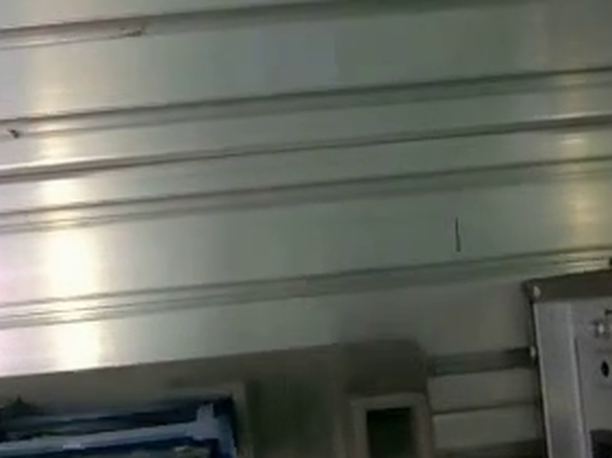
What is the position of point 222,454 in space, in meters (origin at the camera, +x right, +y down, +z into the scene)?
(-0.022, 0.060, 0.223)

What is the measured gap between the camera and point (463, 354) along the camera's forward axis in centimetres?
37.4

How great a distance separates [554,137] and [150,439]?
235 millimetres

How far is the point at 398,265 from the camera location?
0.375 meters

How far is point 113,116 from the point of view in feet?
1.213

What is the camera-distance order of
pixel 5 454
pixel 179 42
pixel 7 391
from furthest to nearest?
pixel 179 42
pixel 7 391
pixel 5 454

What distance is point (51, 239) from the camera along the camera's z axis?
36.1cm

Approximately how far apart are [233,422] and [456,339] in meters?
0.110

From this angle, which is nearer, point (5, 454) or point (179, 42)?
point (5, 454)

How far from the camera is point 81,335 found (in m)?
0.358

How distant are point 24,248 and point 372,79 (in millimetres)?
167

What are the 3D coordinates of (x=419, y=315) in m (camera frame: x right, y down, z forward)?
(0.048, 0.038, 0.374)

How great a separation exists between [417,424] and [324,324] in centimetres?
6.3

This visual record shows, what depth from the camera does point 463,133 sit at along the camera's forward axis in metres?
0.384

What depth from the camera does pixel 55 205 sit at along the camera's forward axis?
0.363 metres

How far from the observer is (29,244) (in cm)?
36.0

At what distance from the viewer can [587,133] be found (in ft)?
1.281

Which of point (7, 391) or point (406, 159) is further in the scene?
point (406, 159)

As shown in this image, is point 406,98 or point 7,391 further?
point 406,98

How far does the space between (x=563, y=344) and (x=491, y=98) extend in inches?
4.33

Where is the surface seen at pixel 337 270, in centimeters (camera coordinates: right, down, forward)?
(1.3, 1.8, 37.2)

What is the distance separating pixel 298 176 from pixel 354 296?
57mm

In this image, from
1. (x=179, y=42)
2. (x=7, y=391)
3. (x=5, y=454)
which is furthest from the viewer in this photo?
(x=179, y=42)
